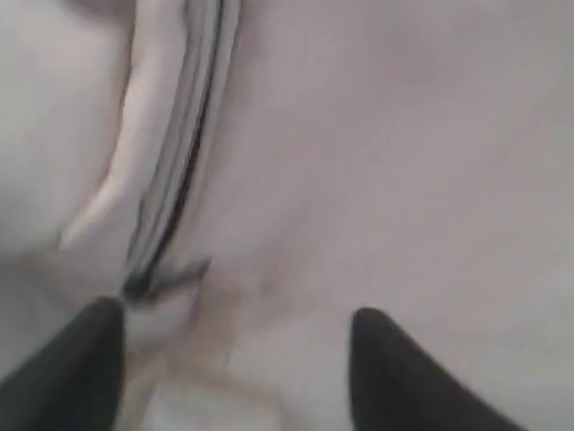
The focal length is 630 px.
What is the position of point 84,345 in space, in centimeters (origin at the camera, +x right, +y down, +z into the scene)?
(-3.0, 1.9, 9.5)

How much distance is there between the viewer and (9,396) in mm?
81

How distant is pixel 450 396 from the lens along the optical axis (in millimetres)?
91

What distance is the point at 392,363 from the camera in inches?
3.89

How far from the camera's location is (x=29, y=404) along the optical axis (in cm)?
7.9

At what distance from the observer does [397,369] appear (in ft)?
0.319

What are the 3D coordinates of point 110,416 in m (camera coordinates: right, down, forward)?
(-0.031, 0.035, 0.112)

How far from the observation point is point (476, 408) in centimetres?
8.9

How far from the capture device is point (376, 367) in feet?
0.347

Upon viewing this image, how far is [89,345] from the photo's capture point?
0.095 metres

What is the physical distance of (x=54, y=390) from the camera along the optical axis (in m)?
0.083
